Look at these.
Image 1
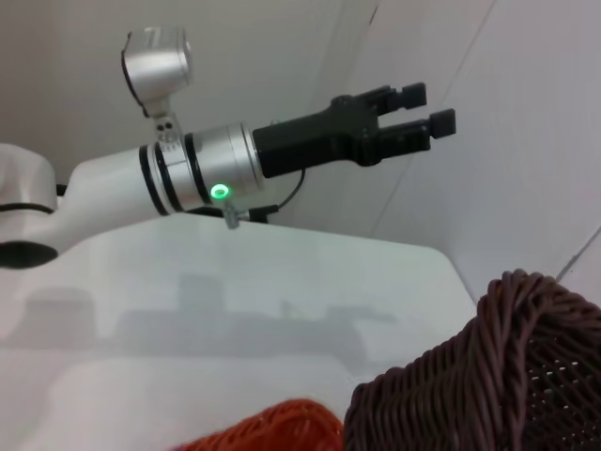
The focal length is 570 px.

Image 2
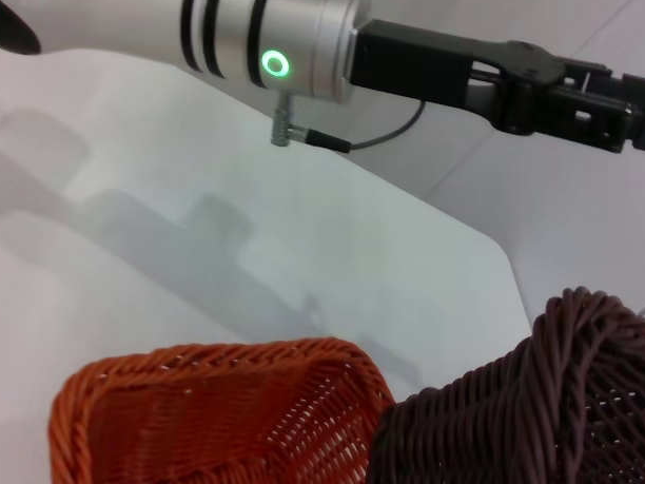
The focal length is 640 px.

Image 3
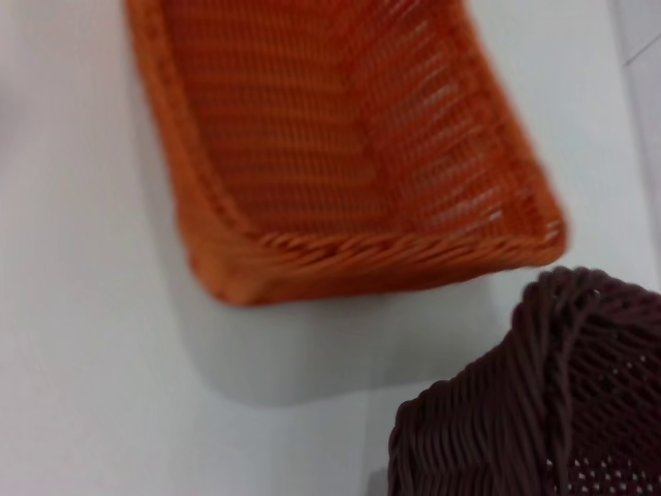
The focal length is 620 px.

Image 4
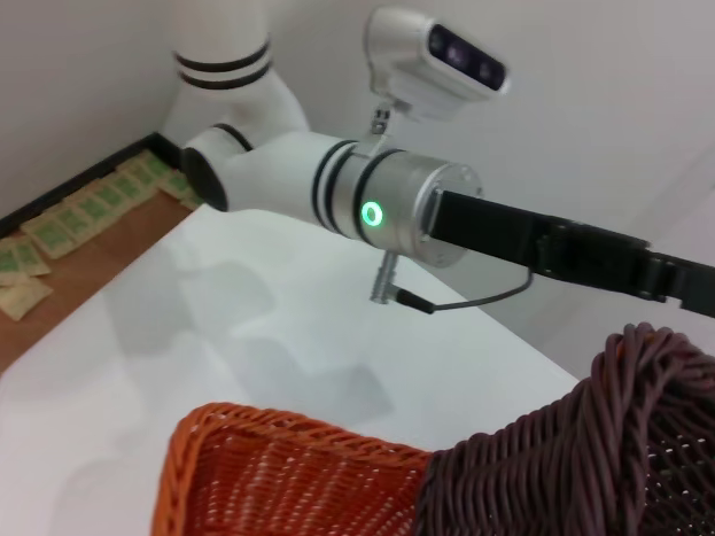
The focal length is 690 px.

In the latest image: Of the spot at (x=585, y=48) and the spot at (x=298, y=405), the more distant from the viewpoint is the spot at (x=585, y=48).
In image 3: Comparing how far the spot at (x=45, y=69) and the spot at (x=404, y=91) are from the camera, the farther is the spot at (x=404, y=91).
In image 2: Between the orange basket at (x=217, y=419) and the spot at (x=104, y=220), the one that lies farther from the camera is the spot at (x=104, y=220).
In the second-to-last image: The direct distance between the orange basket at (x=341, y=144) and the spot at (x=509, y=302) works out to 15.2 centimetres.
